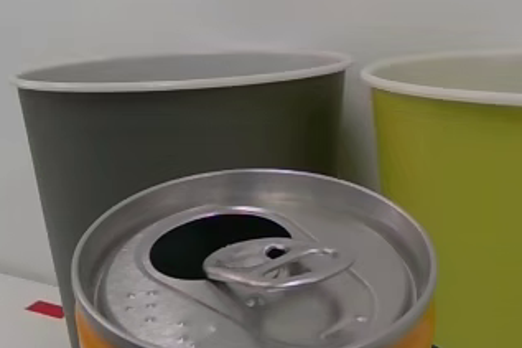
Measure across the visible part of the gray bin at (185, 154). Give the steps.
Physical span ≈ 17.4 cm
Edges: (40, 193), (338, 132)
Apparent span = sqrt((338 - 40)^2 + (193 - 132)^2) = 304 px
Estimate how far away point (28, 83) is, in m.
0.340
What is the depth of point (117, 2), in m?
0.527
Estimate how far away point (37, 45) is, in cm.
57.8
